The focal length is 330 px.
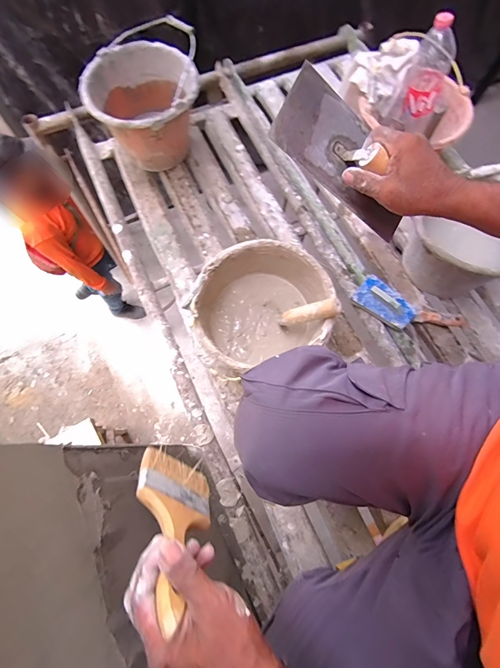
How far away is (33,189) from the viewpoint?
58.43 inches

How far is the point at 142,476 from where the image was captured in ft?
1.290

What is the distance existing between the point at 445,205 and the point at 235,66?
3.650ft

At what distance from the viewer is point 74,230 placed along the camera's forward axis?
1.710 meters

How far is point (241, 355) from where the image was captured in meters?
0.694

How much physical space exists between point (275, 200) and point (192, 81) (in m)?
0.350

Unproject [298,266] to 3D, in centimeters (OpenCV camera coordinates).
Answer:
(10.2, -14.2, 69.6)

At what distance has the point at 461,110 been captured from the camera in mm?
832

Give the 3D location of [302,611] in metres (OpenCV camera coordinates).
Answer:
(0.072, 0.385, 0.461)

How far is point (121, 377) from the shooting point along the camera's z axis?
2.635m

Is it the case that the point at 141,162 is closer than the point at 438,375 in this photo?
No

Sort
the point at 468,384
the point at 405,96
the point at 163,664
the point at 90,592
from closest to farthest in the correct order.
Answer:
the point at 163,664 < the point at 468,384 < the point at 90,592 < the point at 405,96

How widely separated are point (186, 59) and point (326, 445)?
1.001m

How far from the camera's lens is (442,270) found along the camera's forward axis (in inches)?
29.56

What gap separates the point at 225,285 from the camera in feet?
2.424

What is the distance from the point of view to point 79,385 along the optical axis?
2.606m

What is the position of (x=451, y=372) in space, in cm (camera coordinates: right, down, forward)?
(23.7, 4.5, 39.0)

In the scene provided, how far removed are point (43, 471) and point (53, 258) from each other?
1.375 meters

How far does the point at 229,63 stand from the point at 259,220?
2.070ft

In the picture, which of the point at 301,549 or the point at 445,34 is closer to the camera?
the point at 301,549

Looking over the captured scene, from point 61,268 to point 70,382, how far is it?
1.142 meters

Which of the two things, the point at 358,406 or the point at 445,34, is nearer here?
the point at 358,406

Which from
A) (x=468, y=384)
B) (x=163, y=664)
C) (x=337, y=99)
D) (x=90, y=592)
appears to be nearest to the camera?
(x=163, y=664)
